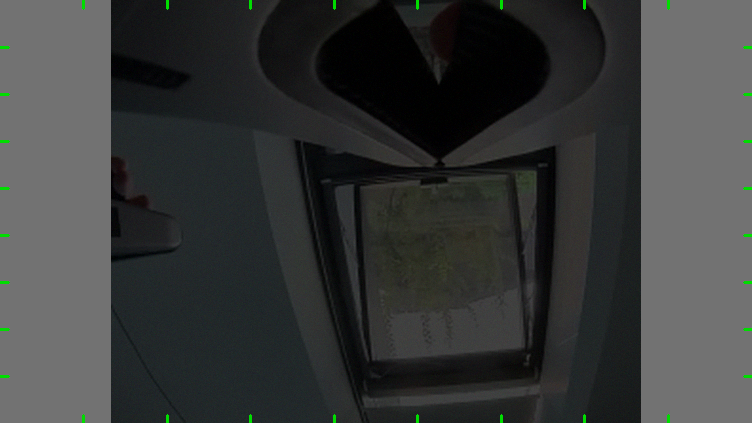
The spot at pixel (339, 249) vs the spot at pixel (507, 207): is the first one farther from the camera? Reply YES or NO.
NO.
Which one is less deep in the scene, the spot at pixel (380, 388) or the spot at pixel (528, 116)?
The spot at pixel (528, 116).
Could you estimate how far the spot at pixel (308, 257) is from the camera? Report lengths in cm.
About 88.1 cm.
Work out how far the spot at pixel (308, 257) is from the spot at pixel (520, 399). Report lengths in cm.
About 95.8 cm.
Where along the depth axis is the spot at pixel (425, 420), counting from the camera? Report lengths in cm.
About 93.7 cm.
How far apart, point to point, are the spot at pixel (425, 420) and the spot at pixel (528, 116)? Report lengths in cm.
About 122.5 cm.
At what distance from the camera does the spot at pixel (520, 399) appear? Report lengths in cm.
About 85.1 cm.
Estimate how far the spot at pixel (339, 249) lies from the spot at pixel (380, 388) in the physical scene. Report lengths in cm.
About 57.2 cm.
